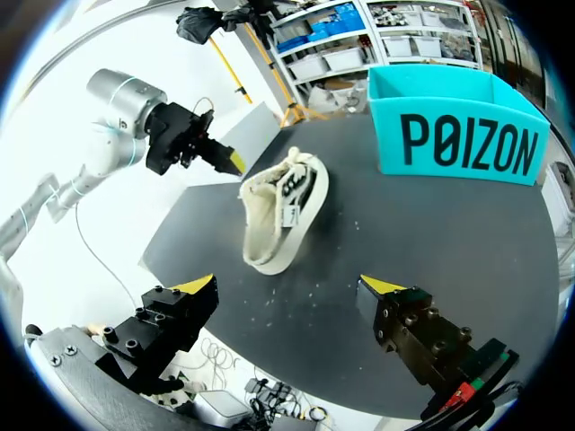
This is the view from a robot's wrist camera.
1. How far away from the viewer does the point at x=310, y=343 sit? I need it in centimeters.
around 20.9 cm
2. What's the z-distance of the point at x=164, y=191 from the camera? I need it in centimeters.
around 136.6 cm
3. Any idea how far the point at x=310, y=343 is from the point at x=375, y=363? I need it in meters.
around 0.091 m
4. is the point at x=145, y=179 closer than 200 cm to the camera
yes
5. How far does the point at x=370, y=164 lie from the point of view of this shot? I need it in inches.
around 14.4 in
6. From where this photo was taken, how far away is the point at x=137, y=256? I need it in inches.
around 43.5 in
